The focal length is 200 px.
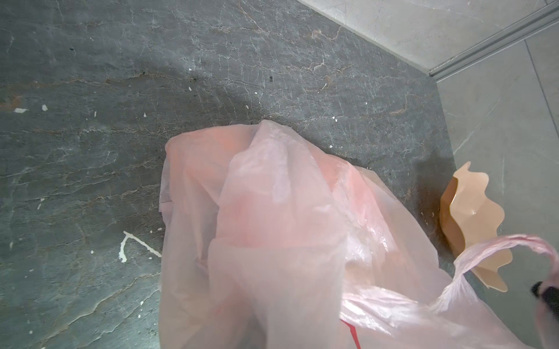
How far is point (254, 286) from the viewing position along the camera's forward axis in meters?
0.11

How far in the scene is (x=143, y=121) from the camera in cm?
20.6

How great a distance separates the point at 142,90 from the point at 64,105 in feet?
0.21

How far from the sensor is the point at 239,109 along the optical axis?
26.3 centimetres

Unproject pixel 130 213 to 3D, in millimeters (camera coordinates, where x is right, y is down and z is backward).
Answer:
(-142, 41, -186)

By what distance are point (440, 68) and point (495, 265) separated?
1.770ft

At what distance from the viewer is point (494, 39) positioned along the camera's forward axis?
0.53 metres

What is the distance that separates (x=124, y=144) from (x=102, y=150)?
0.057ft

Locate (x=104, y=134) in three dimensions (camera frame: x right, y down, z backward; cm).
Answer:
(-16.9, -2.9, -18.8)

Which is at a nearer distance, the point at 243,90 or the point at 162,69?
the point at 162,69

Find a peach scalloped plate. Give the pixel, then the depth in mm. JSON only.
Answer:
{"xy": [472, 217], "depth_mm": 500}

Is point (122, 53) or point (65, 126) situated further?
point (122, 53)

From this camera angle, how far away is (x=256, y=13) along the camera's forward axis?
31.0 centimetres

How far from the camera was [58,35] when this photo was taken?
7.32 inches

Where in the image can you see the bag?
[272,226]

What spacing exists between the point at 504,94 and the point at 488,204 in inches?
11.44

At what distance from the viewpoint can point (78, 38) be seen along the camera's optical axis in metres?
0.19

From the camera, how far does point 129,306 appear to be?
173 millimetres
